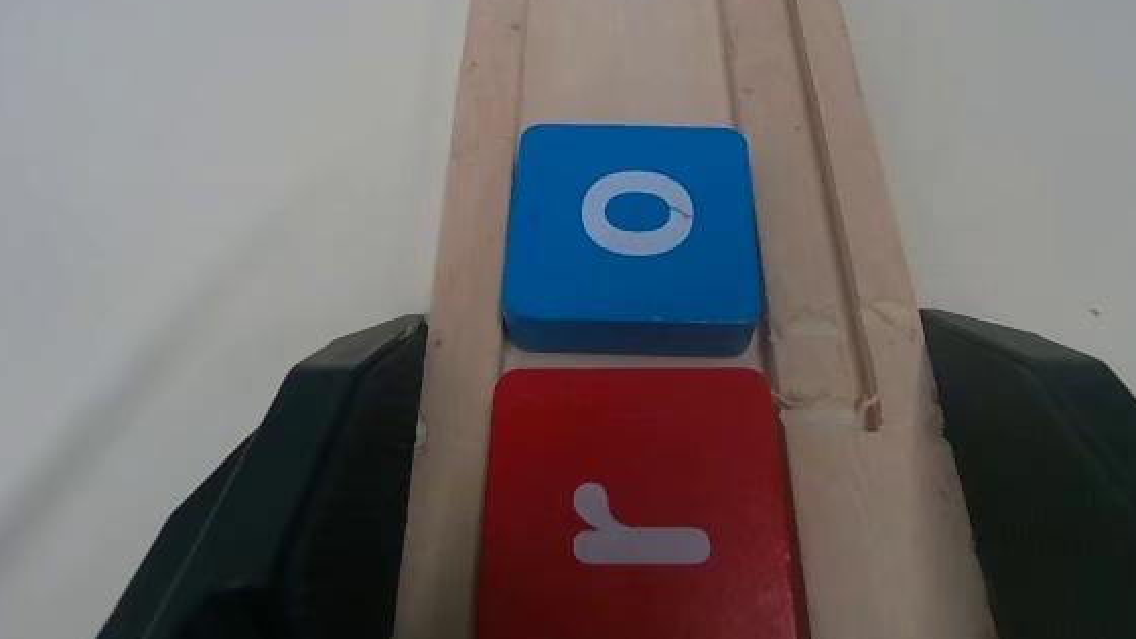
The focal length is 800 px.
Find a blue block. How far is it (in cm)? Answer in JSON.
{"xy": [633, 228], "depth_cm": 10.3}
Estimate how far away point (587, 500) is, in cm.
8.5
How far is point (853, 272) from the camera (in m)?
0.10
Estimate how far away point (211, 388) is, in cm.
11.3
